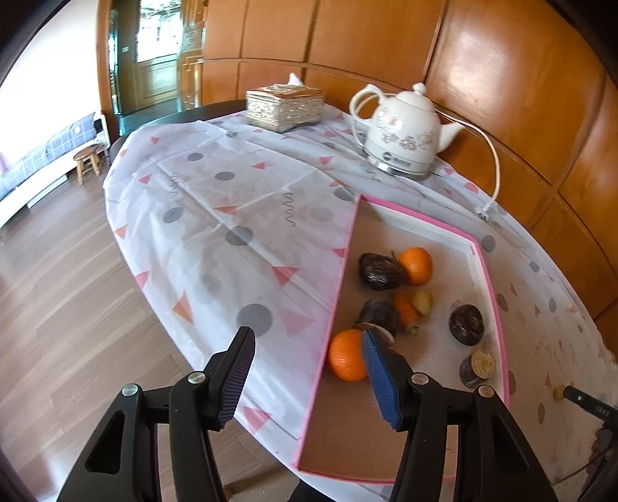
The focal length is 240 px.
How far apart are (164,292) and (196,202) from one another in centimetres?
12.8

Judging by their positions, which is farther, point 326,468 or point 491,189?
point 491,189

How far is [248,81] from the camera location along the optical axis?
71.3 cm

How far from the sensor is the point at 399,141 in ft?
1.20

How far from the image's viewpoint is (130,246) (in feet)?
0.79

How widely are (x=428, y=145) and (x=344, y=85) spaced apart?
1.139 ft

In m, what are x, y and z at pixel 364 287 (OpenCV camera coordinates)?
(0.056, 0.018, 0.230)

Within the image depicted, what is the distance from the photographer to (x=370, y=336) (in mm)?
107

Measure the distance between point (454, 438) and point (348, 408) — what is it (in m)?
0.11

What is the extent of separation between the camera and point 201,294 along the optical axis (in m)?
0.21

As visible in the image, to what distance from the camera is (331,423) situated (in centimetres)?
14.7

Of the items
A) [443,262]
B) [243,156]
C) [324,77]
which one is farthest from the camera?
[324,77]

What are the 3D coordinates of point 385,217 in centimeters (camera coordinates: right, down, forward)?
(10.5, -6.9, 30.0)

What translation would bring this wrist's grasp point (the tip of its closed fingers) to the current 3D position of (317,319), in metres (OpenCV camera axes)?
(0.009, 0.009, 0.073)

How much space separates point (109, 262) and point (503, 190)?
4.583 ft

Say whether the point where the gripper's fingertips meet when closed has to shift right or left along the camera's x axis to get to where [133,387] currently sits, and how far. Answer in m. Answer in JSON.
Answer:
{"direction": "left", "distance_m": 0.063}

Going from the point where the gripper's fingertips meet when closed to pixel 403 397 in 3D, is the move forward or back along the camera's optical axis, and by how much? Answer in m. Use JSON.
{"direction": "back", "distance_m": 0.063}

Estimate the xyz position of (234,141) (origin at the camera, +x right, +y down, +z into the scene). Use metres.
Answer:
(-0.147, -0.258, 0.415)

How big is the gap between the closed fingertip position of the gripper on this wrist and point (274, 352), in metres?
0.07

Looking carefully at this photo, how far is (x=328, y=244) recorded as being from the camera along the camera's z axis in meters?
0.27

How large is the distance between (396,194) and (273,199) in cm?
19.4

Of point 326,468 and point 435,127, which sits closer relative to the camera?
point 326,468

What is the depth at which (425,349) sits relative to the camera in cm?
19.5

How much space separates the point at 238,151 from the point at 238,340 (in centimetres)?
39.7

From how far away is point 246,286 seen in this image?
0.21 meters

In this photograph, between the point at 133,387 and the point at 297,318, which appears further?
the point at 297,318

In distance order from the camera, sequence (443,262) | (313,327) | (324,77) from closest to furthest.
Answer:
(313,327) → (443,262) → (324,77)
